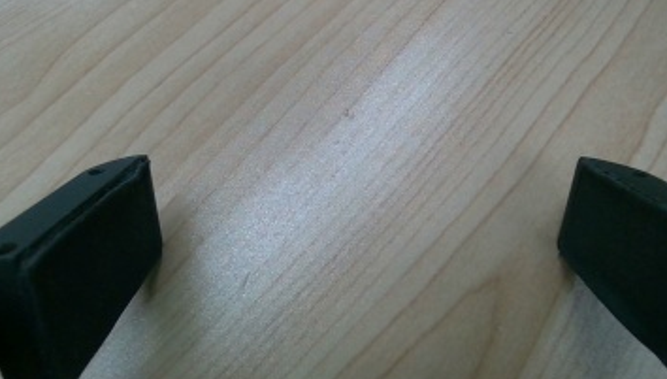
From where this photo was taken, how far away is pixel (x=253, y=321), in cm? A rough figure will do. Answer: 9 cm
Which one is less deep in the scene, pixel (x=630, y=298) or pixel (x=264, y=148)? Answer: pixel (x=630, y=298)
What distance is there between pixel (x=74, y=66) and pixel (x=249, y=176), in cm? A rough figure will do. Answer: 6 cm
